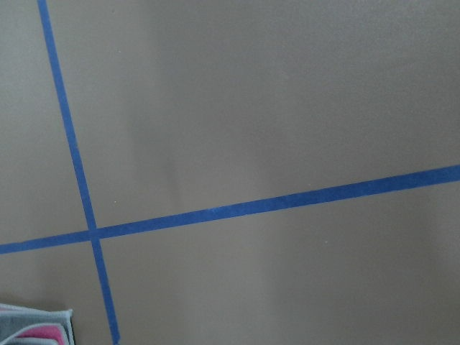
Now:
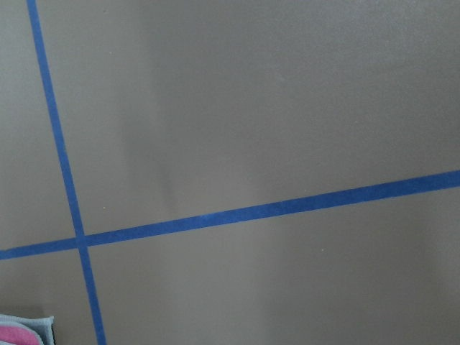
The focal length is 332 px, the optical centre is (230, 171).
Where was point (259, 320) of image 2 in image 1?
[265, 309]
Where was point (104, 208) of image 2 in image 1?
[115, 202]
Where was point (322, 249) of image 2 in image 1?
[326, 241]
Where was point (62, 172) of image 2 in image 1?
[75, 167]
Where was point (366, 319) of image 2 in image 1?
[368, 308]
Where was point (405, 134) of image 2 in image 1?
[406, 129]
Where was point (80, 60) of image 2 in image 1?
[91, 58]
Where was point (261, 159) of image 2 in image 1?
[267, 155]
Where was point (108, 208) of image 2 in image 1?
[119, 202]
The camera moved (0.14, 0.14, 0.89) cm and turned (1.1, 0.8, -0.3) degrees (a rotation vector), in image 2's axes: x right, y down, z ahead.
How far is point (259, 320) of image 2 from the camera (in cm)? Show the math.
Match in image 1: (265, 309)
Lens distortion: small
Without the rotation = (265, 309) rotated by (-1.1, -0.8, 0.3) degrees = (260, 317)
Shift in y = 317 - 320 = -3 px, too small to triangulate
Depth ≈ 25.1 cm
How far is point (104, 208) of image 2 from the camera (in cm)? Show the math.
Match in image 1: (115, 202)
Lens distortion: small
Without the rotation = (115, 202) rotated by (-1.1, -0.8, 0.3) degrees = (109, 208)
Shift in x = 109 - 104 = 5 px, too small to triangulate
Depth ≈ 28.9 cm
